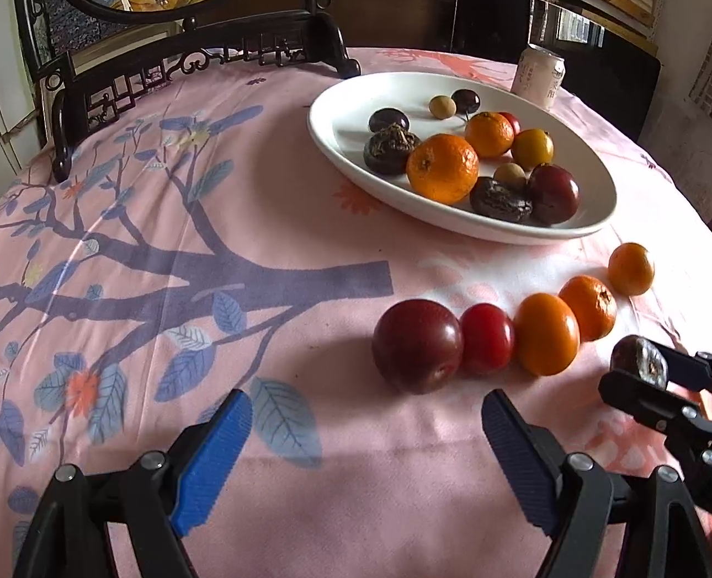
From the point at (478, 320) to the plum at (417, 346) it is 36 mm.
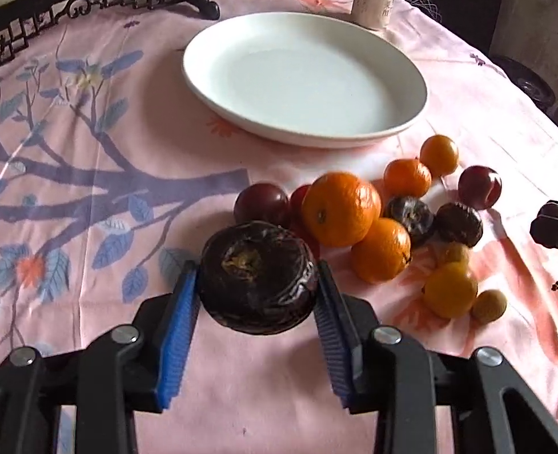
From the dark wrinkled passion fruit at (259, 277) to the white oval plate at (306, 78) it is 306 mm.
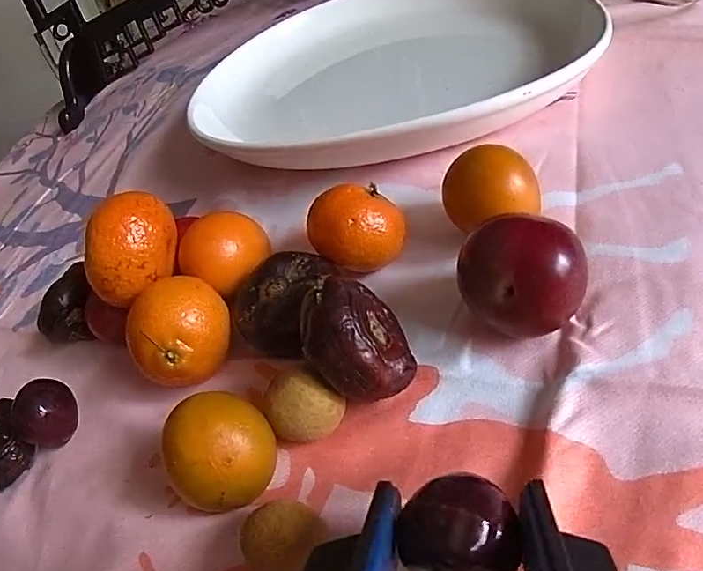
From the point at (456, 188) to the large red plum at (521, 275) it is 57 mm.
